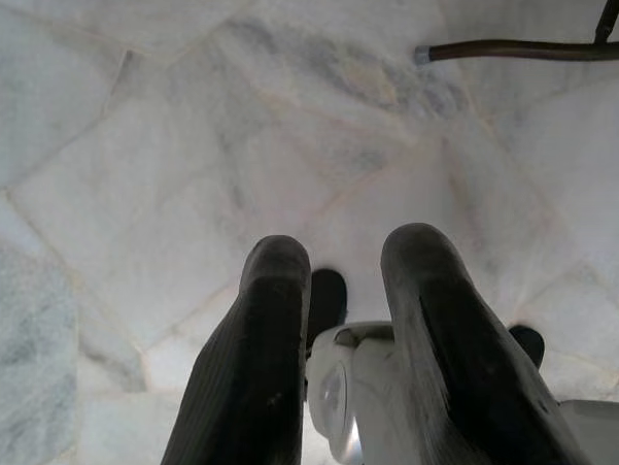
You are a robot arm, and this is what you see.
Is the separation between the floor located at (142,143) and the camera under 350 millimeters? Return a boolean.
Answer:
False
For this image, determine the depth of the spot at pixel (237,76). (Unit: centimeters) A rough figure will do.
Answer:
I'd say 64 centimeters.
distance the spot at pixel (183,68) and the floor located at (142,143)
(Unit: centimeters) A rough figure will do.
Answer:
roughly 13 centimeters
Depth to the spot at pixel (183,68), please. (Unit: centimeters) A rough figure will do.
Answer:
It's roughly 64 centimeters from the lens.
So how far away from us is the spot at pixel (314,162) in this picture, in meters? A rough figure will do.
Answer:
0.64 meters or so.
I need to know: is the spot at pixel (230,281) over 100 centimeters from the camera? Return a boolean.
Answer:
False
